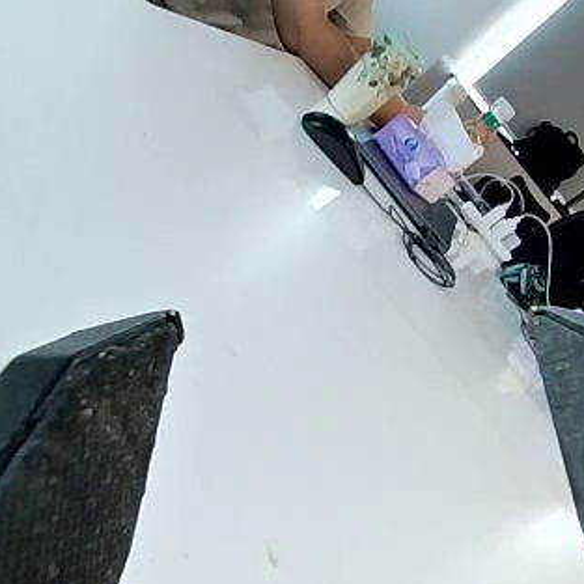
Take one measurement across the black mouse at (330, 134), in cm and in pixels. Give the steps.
Real size ≈ 10.0 cm
Endpoints: (310, 112), (363, 172)
Size in the image = √((363 − 310)² + (172 − 112)²) = 80 px
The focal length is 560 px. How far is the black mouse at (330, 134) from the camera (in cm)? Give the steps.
Depth = focal length × real size / size in the image = 560 × 10.0 / 80 = 70.0 cm
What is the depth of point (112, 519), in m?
0.077
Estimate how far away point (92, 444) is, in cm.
7.1
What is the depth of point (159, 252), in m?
0.298
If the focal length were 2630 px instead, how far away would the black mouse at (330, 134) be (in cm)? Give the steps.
Depth = focal length × real size / size in the image = 2630 × 10.0 / 80 = 328.8 cm
